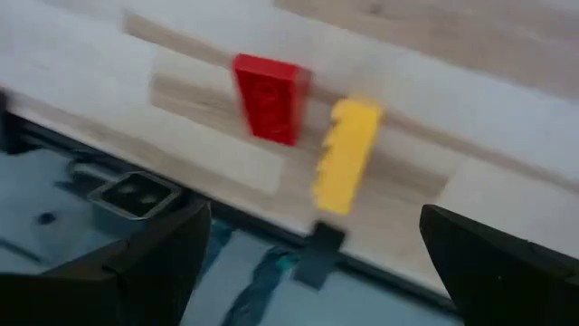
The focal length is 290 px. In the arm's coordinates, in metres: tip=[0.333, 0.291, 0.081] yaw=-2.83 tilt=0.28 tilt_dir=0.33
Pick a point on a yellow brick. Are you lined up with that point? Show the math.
Yellow brick: at (348, 155)
Where the gripper would land: (338, 162)
Offset right in the image ≈ 0.006 m
Offset up in the image ≈ 0.004 m
Image right, in the arm's axes = (cos(yaw), sin(yaw)) = (cos(-2.83), sin(-2.83)) = (-0.952, -0.307)
Image up, in the arm's axes = (-sin(yaw), cos(yaw)) = (0.307, -0.952)
Move = offset right × image right + offset up × image up = 0.006 × (-0.952, -0.307) + 0.004 × (0.307, -0.952) = (-0.004, -0.006) m
Target = tip + move = (0.333, 0.291) + (-0.004, -0.006) = (0.329, 0.285) m
Distance to move = √((-0.004)² + (-0.006)²) = 0.007 m
Lined up (within 0.02 m)? 0.007 < 0.02, so yes
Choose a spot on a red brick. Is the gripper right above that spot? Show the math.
Red brick: at (270, 98)
Where the gripper would land: (338, 162)
Offset right in the image ≈ -0.036 m
Offset up in the image ≈ 0.034 m
Image right, in the arm's axes = (cos(yaw), sin(yaw)) = (cos(-2.83), sin(-2.83)) = (-0.952, -0.307)
Image up, in the arm's axes = (-sin(yaw), cos(yaw)) = (0.307, -0.952)
Move = offset right × image right + offset up × image up = -0.036 × (-0.952, -0.307) + 0.034 × (0.307, -0.952) = (0.045, -0.021) m
Target = tip + move = (0.333, 0.291) + (0.045, -0.021) = (0.378, 0.270) m
Distance to move = √(0.045² + (-0.021)²) = 0.050 m
Lined up (within 0.02 m)? 0.050 ≥ 0.02, so no
